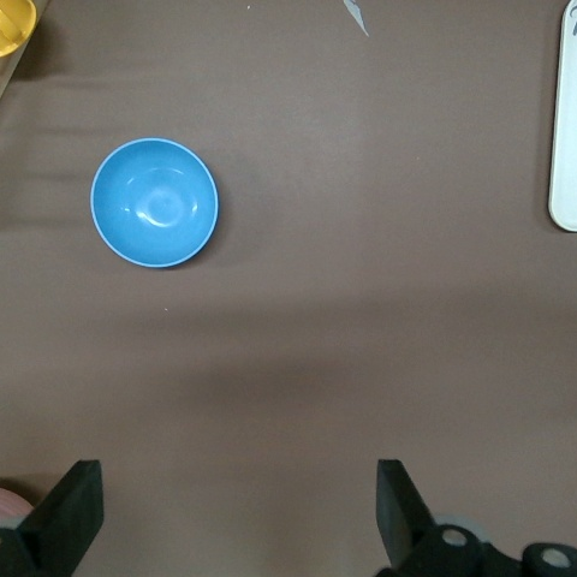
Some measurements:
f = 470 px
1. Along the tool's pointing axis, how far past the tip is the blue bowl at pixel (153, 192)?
About 382 millimeters.
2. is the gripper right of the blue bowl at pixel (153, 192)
Yes.
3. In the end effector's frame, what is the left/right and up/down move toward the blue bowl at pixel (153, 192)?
125 millimeters to the left / 145 millimeters up.
